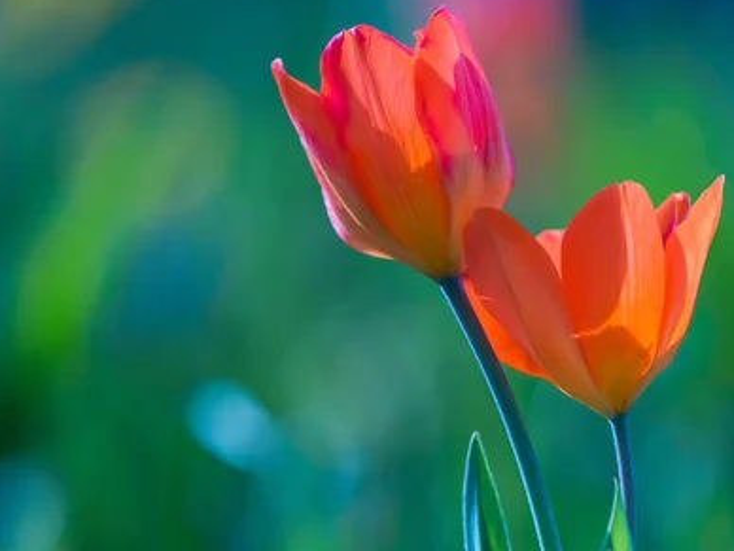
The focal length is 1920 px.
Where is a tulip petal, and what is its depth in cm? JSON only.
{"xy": [388, 142], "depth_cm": 42.9}
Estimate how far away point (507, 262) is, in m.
0.414
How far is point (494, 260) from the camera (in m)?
0.414
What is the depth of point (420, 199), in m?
0.434
